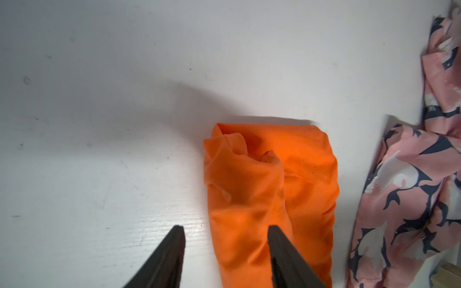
[INFO] finger-to-pink patterned shorts at (412, 199) gap: 40 cm
[INFO] tool tip to the orange cloth at (274, 179): 7 cm
